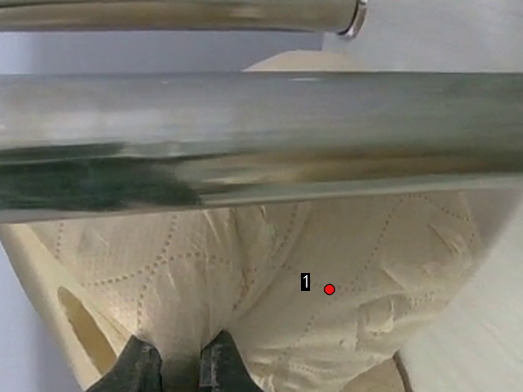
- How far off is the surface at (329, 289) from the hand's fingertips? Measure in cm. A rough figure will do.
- around 4 cm
